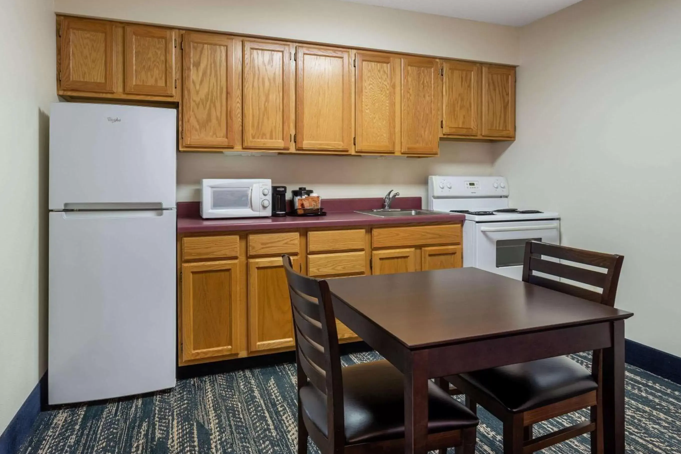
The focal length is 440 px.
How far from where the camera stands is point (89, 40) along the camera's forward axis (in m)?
2.59

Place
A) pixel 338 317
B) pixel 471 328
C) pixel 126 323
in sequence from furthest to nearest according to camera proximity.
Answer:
pixel 126 323 > pixel 338 317 > pixel 471 328

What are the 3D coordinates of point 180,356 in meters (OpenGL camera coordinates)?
(-0.94, -0.75, -2.59)

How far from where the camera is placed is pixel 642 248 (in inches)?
111

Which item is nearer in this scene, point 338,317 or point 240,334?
point 338,317

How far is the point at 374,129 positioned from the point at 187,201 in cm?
145

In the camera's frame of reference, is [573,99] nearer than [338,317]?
No

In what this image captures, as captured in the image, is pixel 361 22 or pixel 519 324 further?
pixel 361 22

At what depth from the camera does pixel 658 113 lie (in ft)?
8.89

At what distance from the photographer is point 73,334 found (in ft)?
7.48

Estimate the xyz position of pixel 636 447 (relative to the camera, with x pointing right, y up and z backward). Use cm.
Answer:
(128, -95, -195)

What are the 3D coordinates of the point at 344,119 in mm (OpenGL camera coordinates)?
(24, 782, -3189)

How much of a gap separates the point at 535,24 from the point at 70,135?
347 cm

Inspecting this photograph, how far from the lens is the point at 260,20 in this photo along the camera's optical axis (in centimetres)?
292

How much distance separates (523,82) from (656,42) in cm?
113

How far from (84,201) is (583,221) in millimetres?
3225

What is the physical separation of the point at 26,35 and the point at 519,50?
3.51 metres

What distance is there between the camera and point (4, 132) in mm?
1788

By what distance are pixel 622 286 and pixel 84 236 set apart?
3290 millimetres

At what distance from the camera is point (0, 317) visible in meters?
1.76

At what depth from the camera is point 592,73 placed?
3.12m

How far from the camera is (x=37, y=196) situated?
87.5 inches

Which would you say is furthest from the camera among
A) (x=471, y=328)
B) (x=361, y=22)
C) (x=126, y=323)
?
(x=361, y=22)
